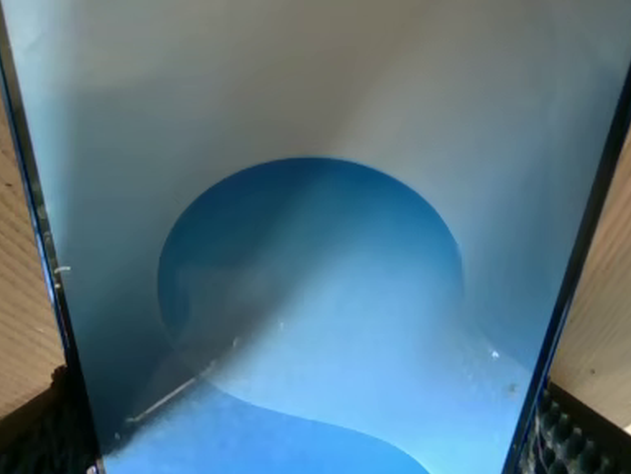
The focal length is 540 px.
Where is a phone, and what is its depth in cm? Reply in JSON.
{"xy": [321, 106], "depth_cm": 6.7}
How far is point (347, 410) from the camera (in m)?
0.09
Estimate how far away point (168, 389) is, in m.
0.09
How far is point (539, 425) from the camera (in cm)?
8.3
